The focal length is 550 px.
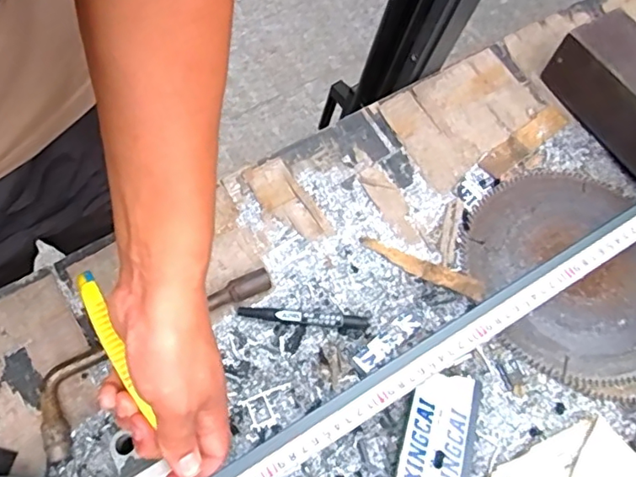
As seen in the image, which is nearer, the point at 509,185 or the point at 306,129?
the point at 509,185

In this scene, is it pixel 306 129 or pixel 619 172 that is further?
pixel 306 129

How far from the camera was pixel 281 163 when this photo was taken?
0.637 m

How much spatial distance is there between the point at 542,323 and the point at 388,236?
18.3cm

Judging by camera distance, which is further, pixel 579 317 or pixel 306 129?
pixel 306 129

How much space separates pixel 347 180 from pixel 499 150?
190 mm

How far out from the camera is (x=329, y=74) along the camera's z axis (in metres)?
1.617

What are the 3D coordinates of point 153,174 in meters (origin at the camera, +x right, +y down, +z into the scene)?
(-0.103, -0.040, 0.336)

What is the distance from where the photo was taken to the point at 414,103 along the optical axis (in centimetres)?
68.7

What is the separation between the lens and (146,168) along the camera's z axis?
335 mm

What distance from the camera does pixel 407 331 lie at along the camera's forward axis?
57.6cm

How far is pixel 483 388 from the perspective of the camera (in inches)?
22.59

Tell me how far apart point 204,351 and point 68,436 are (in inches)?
8.97

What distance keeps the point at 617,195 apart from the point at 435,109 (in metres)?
0.237

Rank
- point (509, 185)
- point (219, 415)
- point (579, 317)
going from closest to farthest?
point (219, 415)
point (579, 317)
point (509, 185)

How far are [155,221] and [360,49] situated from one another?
4.721 feet

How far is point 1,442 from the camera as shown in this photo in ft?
1.601

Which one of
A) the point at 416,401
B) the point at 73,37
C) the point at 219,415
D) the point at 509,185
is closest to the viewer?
the point at 219,415

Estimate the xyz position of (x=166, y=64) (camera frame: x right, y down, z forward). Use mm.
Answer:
(-90, -103, 317)

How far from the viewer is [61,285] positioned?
0.557 metres

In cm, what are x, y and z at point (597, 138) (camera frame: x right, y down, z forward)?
(34.0, -12.3, 69.8)

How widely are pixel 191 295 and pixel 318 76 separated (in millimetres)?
1360

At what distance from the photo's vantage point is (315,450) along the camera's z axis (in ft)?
1.362
